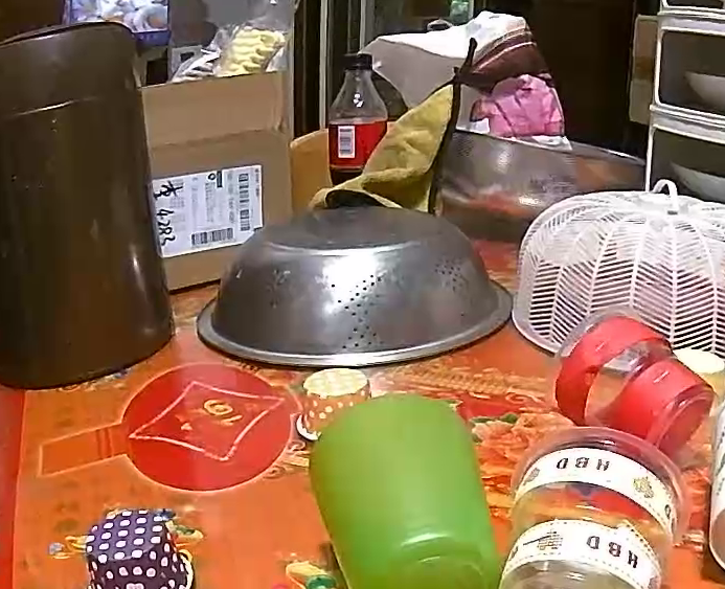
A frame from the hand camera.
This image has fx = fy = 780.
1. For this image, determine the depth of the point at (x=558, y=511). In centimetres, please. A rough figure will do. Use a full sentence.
Relative to the camera, the point at (x=558, y=511) sits at a depth of 27 centimeters.
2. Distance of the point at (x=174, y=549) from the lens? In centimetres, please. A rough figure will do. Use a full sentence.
The point at (x=174, y=549) sits 33 centimeters from the camera.
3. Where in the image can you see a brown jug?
(x=54, y=206)
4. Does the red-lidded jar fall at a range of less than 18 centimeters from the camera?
no
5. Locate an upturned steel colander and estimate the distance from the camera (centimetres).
(x=358, y=295), 57 centimeters
